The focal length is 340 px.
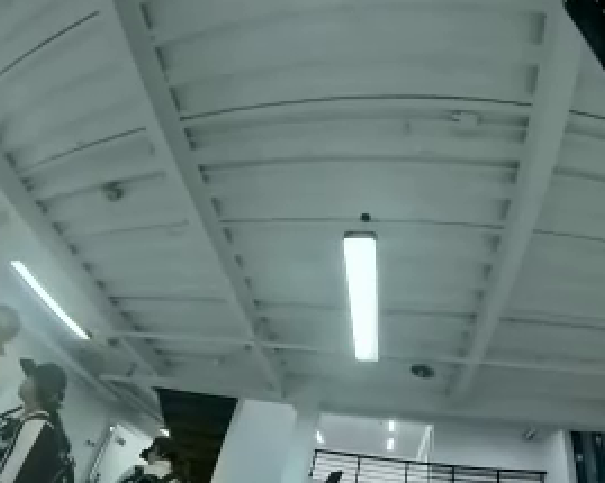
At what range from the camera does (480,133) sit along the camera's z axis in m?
1.583

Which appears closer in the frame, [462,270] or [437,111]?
[437,111]

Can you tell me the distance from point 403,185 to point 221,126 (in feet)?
3.395

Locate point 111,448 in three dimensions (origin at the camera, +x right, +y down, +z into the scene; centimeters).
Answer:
(-286.9, 277.9, 394.5)

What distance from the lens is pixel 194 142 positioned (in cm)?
200.8

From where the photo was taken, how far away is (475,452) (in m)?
4.975

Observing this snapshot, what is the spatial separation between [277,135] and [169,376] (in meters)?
3.260

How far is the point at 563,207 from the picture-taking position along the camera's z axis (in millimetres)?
1641

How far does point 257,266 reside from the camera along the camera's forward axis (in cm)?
253.2

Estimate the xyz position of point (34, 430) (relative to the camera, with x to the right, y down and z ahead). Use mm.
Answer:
(-1205, 727, 1124)

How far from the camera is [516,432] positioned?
5.044m

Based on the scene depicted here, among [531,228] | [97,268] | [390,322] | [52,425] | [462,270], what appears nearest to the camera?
[52,425]

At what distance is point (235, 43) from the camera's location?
1.633m

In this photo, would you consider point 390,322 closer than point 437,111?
No

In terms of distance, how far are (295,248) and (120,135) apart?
133.3 centimetres

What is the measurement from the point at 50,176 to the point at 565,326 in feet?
13.374

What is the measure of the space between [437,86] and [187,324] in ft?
9.523

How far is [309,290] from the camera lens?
2.565 metres

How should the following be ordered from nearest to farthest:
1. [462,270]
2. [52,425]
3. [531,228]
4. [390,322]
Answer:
[52,425]
[531,228]
[462,270]
[390,322]

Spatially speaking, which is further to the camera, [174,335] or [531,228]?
[174,335]

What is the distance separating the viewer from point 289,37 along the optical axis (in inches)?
61.53

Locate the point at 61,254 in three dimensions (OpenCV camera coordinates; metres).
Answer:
(-2.147, 0.005, 2.792)

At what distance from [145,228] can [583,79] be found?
9.160 feet
